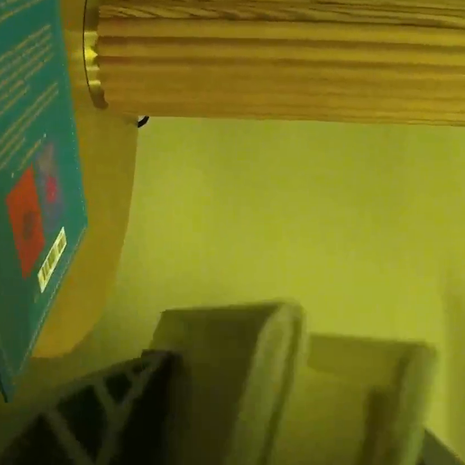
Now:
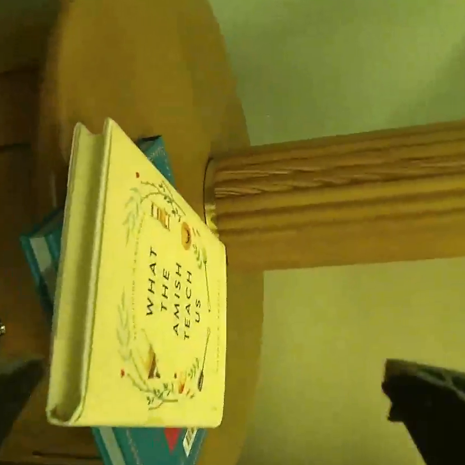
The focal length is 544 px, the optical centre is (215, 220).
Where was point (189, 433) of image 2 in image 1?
[46, 263]
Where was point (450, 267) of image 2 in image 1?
[319, 167]
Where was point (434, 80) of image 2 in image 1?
out of view
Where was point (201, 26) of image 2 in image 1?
out of view
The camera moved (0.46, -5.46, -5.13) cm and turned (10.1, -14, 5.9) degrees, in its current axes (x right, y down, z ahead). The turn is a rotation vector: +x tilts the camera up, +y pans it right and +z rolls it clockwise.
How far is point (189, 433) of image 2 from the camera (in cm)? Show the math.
In image 1: (46, 263)
Lens distortion: small
Without the rotation = (46, 263) rotated by (-10.1, 14, -5.9) degrees = (191, 369)
Shift in y = 369 - 433 = -64 px
Pixels from centre = 369 - 220 = 149 px
Depth = (focal length × move down - pixels from centre × move ahead) / shift = (544 × (-5.46) - 149 × (-5.13)) / (-64) = (-2970.24 - (-764.37)) / (-64) = -2205.87 / (-64) = 34.5 cm
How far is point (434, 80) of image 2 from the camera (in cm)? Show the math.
In image 1: out of view, so can't triangulate
Depth ≈ 89.8 cm
